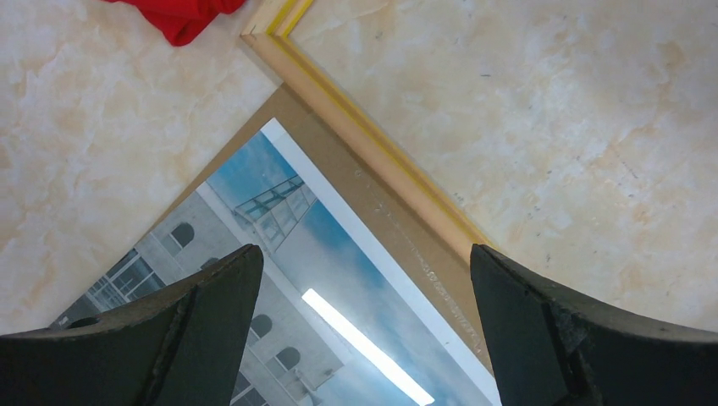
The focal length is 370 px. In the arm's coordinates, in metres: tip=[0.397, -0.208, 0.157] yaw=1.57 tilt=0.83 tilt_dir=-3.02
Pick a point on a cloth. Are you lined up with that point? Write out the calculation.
Cloth: pixel (180, 17)
Going straight down, the gripper lands at: (386, 219)
Offset right in the picture: about -0.148 m
Offset up in the picture: about 0.146 m
Picture right, in the arm's axes = (cos(yaw), sin(yaw)) = (cos(1.57), sin(1.57)) = (0.001, 1.000)
Picture up, in the arm's axes = (-sin(yaw), cos(yaw)) = (-1.000, 0.001)
Move = offset right * picture right + offset up * picture up = -0.148 * (0.001, 1.000) + 0.146 * (-1.000, 0.001) = (-0.146, -0.148) m
Target = tip + move = (0.397, -0.208) + (-0.146, -0.148) = (0.251, -0.356) m
Length of the move = sqrt((-0.146)^2 + (-0.148)^2) = 0.208 m
Lined up (within 0.02 m)? 0.208 >= 0.02, so no
